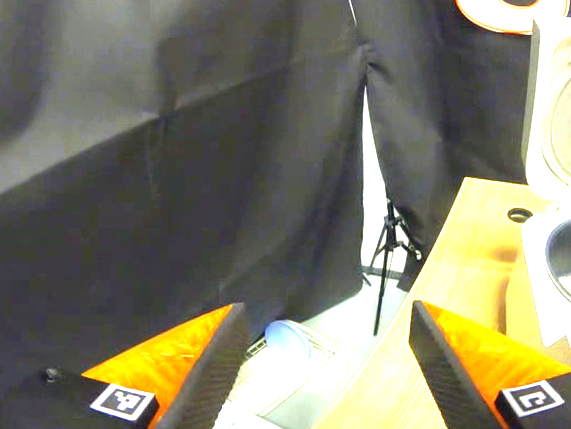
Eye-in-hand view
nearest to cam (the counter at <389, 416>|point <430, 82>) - the counter at <389, 416>
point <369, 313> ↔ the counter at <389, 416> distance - 114.0cm
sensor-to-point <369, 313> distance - 140.9cm
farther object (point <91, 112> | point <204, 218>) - point <204, 218>
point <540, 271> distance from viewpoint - 27.6cm
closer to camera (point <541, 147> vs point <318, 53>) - point <541, 147>
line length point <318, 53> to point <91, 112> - 55.8cm
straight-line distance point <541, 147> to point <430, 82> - 61.8cm
